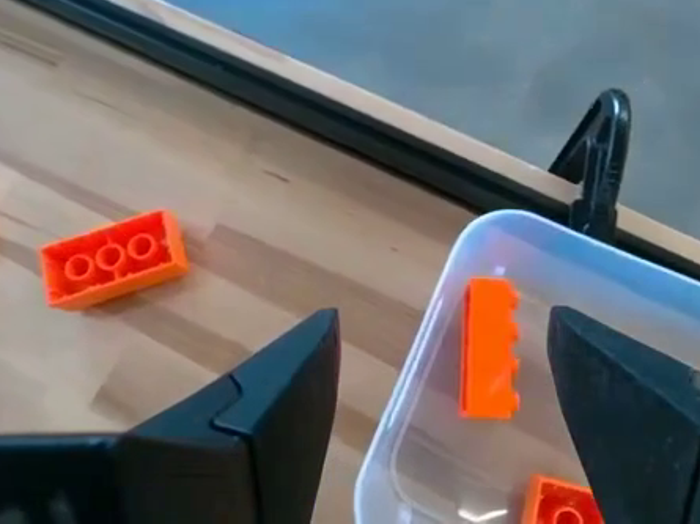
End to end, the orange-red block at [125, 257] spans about 0.068 m.
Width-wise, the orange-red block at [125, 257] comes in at 0.036 m.
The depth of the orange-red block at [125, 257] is 0.257 m.
